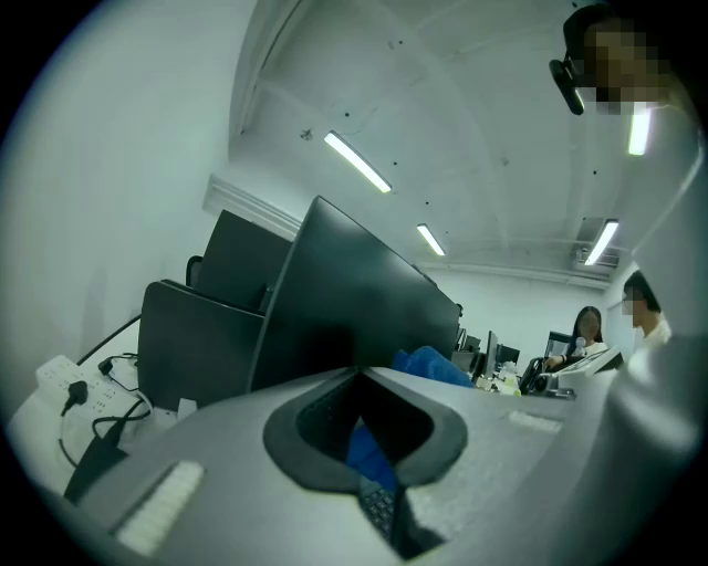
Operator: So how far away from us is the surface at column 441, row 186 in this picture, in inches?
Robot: I'd estimate 97.3 inches.
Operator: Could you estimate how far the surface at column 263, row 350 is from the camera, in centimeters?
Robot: About 15.1 centimeters from the camera.
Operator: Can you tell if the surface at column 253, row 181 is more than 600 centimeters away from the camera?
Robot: Nope.
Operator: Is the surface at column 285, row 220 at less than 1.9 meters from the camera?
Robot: Nope.
